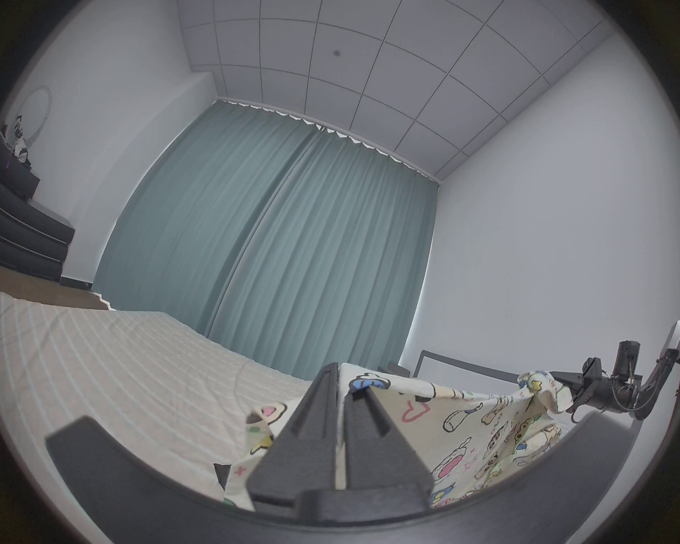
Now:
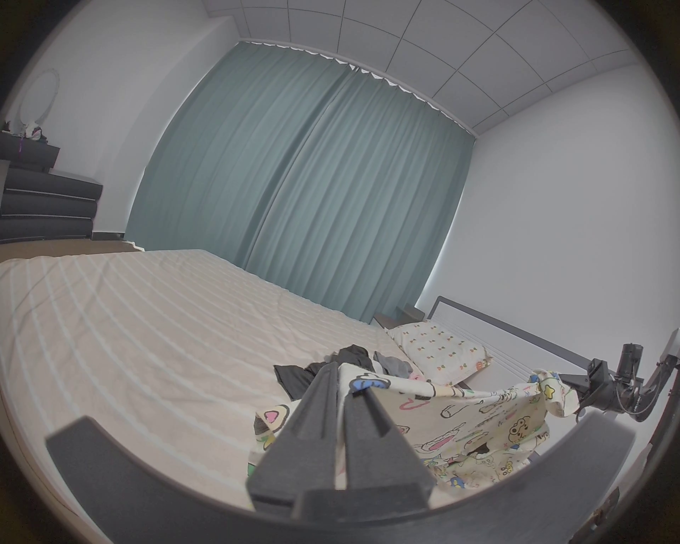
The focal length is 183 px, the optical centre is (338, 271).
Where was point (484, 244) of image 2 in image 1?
[462, 289]
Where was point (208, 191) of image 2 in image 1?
[174, 248]
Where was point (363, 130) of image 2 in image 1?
[330, 187]
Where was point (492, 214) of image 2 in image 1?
[465, 256]
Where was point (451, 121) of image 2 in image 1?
[414, 171]
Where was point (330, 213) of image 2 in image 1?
[298, 274]
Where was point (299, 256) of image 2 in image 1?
[267, 321]
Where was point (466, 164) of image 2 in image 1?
[433, 210]
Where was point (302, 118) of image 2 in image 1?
[270, 178]
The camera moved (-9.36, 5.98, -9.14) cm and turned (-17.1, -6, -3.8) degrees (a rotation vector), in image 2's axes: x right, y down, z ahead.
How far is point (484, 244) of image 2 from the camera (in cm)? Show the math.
Match in image 1: (462, 289)
Lens distortion: too large to triangulate
Estimated depth ≈ 119.9 cm
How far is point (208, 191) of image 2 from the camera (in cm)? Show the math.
Match in image 1: (174, 248)
Lens distortion: too large to triangulate
Estimated depth ≈ 141.2 cm
